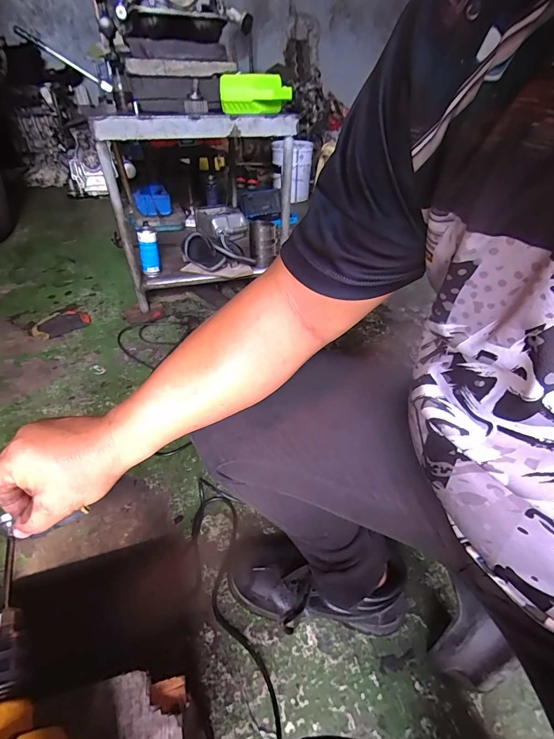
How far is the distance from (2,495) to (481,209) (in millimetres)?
399

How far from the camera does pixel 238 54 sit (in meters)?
1.899

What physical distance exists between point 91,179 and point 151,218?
1080mm

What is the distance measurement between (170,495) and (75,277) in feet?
3.933

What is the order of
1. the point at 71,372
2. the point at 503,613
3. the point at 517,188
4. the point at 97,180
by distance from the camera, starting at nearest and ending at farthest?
the point at 517,188 → the point at 503,613 → the point at 71,372 → the point at 97,180

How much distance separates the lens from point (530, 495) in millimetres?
196

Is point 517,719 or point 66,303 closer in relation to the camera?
point 517,719

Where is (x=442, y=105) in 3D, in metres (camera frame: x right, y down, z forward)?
(0.083, -0.133, 0.183)

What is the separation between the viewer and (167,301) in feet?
4.536

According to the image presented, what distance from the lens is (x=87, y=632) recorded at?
53.2 centimetres

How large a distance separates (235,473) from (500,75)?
36.4 centimetres

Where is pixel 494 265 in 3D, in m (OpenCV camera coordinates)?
(0.119, -0.057, 0.200)

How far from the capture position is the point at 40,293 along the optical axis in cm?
141.6

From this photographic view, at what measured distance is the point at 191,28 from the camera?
101.8 cm

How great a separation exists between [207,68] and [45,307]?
959 millimetres

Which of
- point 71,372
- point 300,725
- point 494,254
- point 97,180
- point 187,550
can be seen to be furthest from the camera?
point 97,180

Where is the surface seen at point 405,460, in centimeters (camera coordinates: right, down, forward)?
(12.9, 9.1, 36.6)

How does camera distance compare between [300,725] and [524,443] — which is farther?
[300,725]

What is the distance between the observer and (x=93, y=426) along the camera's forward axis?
1.057 ft

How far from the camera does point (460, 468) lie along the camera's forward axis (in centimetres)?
25.2

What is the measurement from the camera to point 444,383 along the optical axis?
269mm

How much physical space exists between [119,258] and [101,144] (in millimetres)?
751

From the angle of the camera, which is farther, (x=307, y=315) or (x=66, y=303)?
(x=66, y=303)
